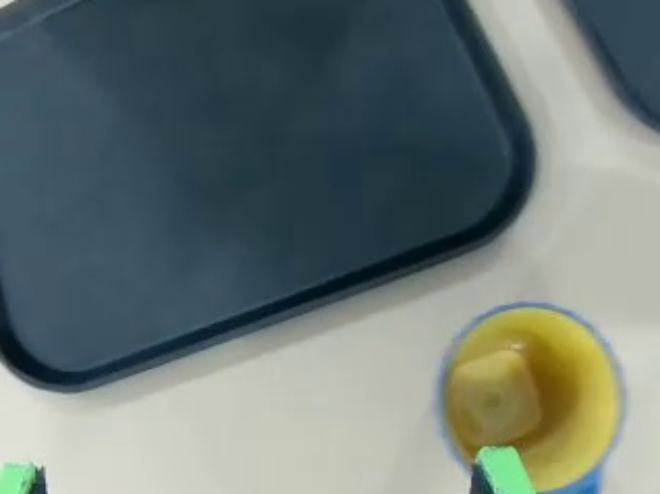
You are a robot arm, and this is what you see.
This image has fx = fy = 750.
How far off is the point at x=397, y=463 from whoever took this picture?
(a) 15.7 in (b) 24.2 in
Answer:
(a)
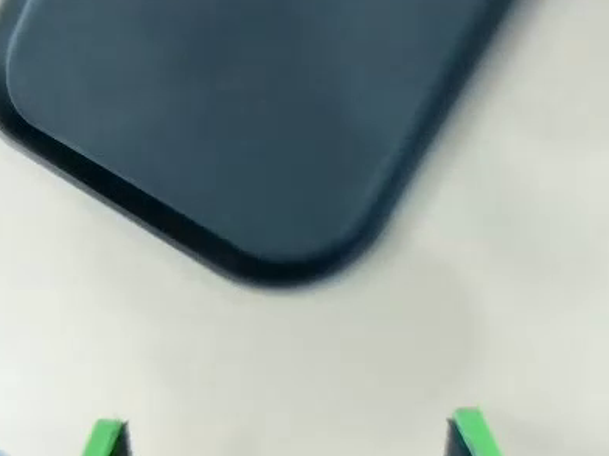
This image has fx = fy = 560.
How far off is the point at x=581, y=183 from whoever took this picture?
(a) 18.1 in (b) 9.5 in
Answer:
(b)
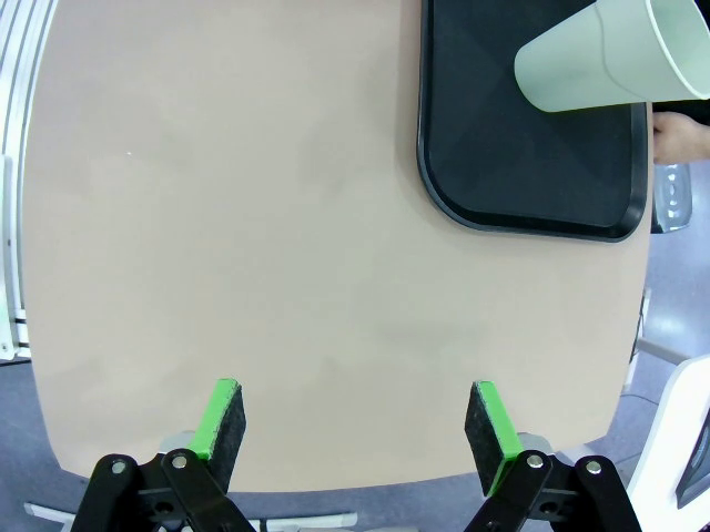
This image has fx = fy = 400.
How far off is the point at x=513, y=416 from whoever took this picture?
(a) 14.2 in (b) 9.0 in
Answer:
(a)
